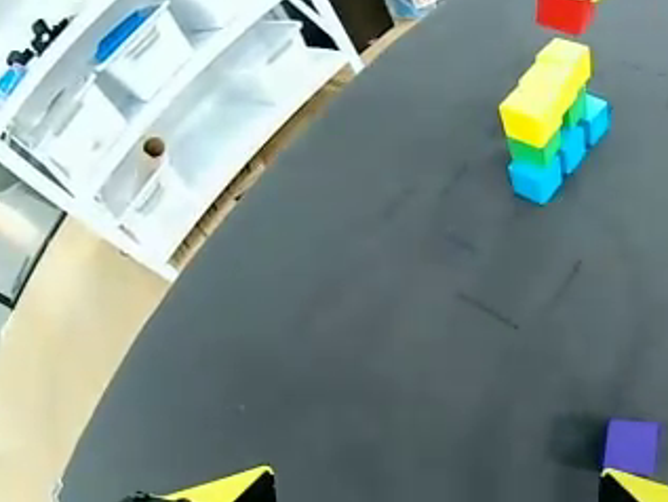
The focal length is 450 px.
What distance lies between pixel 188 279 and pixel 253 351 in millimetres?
144

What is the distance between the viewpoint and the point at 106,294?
192.1 cm

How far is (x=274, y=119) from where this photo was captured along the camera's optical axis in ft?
5.362

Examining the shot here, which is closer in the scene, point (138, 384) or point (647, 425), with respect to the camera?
point (647, 425)

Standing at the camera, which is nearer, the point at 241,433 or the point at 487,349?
the point at 487,349

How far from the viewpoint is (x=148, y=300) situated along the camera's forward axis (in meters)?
1.711

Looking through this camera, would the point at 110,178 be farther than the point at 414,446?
Yes

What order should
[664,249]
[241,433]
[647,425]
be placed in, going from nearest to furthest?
1. [647,425]
2. [664,249]
3. [241,433]

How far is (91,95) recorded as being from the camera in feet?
3.866

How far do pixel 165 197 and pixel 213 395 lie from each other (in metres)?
1.285

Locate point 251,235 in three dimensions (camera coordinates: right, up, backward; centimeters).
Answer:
(-8.6, 1.7, -45.6)

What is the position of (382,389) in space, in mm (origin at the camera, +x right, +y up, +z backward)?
(33, -98, -304)

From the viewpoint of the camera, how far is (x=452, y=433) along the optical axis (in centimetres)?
26.3

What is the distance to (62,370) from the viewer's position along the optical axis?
1.873 m

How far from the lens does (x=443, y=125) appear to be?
0.410 meters

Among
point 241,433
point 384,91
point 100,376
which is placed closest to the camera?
point 241,433

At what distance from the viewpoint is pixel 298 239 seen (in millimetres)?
419

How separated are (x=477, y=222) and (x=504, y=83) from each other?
17.6 centimetres

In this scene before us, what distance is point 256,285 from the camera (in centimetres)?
41.6

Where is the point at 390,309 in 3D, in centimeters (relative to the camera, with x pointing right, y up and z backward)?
(4.3, -4.4, -33.4)

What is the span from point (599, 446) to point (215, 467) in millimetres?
300

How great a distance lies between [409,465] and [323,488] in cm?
6.9

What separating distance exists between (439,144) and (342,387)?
23.4cm
